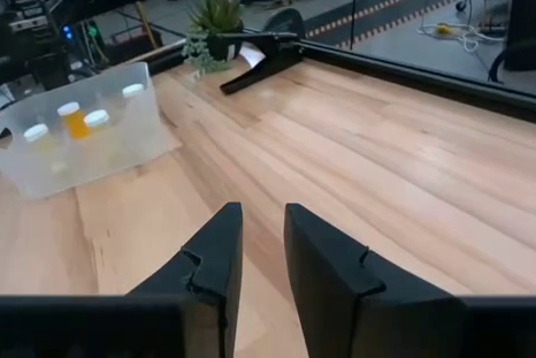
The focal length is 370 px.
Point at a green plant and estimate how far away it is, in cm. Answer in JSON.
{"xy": [215, 14], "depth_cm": 63.0}
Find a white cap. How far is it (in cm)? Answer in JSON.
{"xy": [33, 134], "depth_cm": 41.9}
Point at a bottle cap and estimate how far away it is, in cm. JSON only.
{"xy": [98, 117], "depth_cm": 41.5}
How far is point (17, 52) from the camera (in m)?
0.494
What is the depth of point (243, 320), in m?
0.240
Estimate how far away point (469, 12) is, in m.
2.938
